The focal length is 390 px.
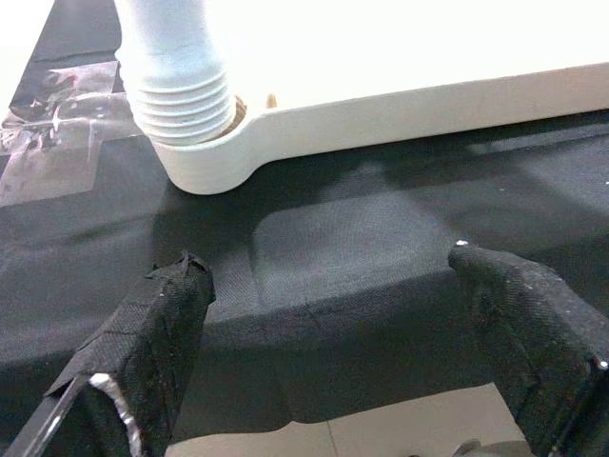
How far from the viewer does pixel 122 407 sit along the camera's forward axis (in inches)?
2.43

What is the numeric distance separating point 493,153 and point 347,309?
0.137 metres

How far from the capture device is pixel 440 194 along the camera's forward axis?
0.221 m

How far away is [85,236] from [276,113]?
12.5cm

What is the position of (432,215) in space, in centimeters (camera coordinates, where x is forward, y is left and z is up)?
(21.3, -6.8, 0.7)

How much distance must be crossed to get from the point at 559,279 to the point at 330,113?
0.161 meters

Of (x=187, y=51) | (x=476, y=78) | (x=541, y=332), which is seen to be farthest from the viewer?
(x=476, y=78)

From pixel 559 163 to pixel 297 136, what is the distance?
0.517ft

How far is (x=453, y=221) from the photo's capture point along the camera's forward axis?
21.0cm

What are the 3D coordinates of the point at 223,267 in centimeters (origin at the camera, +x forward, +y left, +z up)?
(19.8, 4.3, -1.9)

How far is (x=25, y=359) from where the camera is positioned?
0.579ft

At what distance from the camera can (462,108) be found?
0.749 ft

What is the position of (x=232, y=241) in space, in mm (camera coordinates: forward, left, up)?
(207, 40, -6)

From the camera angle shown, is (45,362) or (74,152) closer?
(45,362)

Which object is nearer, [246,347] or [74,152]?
[246,347]

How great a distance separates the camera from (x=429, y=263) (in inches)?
7.68

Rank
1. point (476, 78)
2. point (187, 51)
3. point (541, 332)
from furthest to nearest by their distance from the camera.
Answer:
point (476, 78)
point (187, 51)
point (541, 332)

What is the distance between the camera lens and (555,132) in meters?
0.246

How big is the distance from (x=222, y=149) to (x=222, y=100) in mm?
26

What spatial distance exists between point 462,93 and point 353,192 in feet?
0.275

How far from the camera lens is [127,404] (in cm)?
6.2

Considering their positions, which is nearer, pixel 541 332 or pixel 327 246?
pixel 541 332

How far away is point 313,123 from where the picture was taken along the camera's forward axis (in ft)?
0.715
